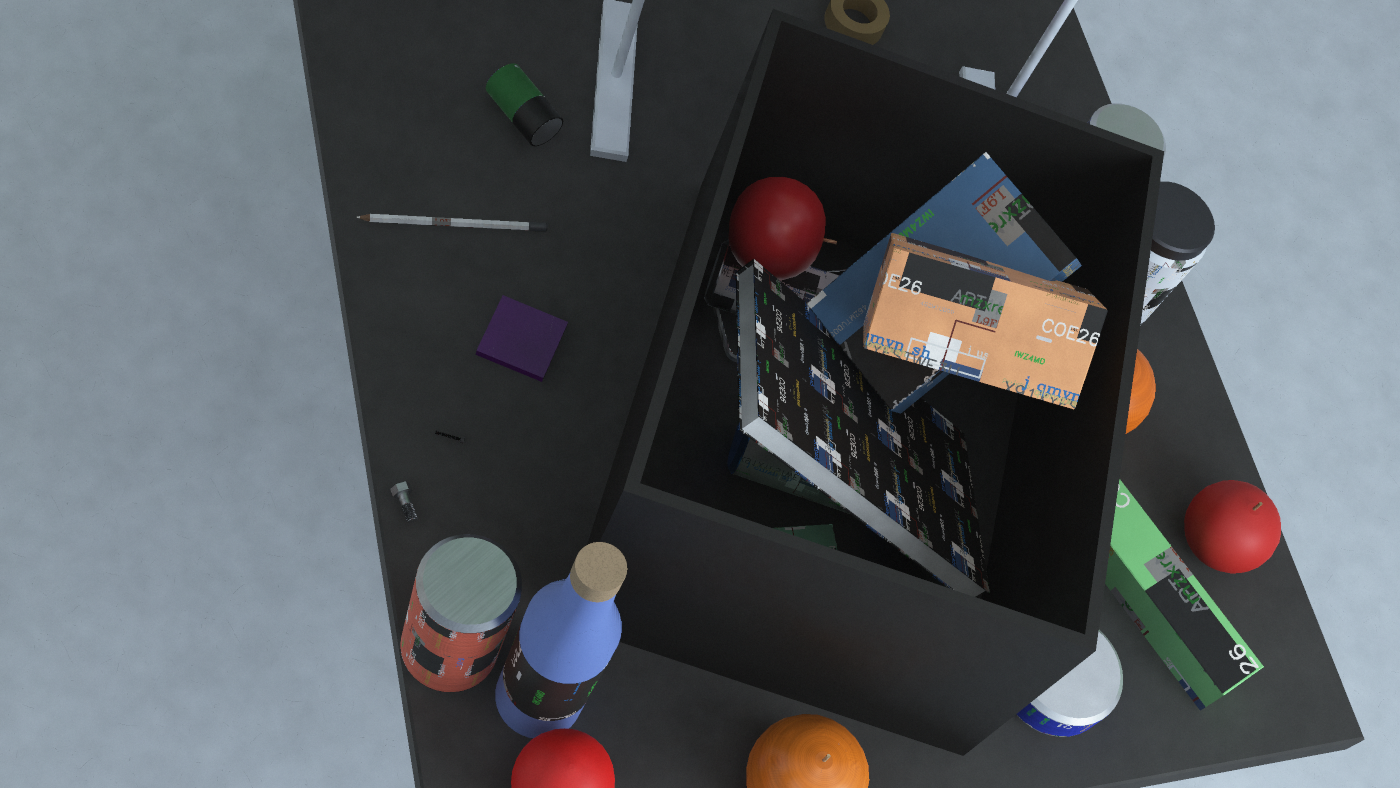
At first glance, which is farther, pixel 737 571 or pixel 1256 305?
pixel 1256 305

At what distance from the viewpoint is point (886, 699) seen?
3.843 feet

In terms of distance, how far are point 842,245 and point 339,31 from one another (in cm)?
44.3

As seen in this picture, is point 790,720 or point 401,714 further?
point 401,714

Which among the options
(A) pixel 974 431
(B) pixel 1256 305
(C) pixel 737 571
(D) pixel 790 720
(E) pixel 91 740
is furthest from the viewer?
(B) pixel 1256 305

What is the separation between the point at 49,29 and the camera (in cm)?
213.7

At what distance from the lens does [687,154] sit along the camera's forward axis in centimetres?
141.6

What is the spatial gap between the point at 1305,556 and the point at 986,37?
3.226ft

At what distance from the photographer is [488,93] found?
54.57 inches

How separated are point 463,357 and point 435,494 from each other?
114mm

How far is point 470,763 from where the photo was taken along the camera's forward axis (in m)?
1.14

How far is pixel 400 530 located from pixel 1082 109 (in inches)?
29.04

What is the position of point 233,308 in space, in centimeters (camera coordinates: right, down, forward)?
(-54.6, -10.0, 201.5)

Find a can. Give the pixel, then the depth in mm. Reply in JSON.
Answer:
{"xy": [460, 612], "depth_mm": 1056}

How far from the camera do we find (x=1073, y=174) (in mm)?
1272

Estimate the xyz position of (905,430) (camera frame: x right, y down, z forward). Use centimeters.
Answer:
(14.6, 2.6, 122.3)

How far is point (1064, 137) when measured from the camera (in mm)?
1241

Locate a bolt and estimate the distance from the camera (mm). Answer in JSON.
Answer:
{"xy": [405, 500], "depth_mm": 1203}

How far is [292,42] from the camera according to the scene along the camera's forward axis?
2.21 m
